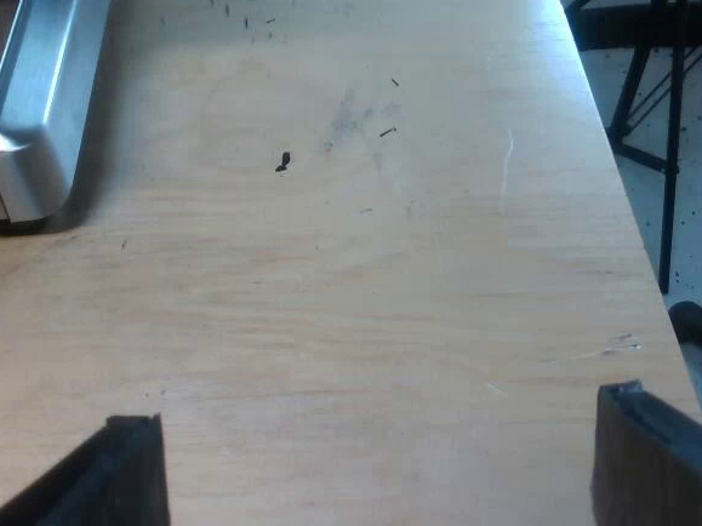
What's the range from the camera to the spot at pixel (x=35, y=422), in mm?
It's 302 millimetres away.
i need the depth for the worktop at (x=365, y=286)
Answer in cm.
Looks like 33 centimetres.
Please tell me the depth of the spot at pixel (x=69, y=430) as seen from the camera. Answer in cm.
Close to 30 centimetres.
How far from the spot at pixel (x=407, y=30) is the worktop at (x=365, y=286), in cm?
The distance is about 18 centimetres.
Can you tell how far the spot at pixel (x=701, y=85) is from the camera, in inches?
The camera is 58 inches from the spot at pixel (x=701, y=85).
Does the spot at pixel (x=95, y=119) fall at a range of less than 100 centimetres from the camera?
yes
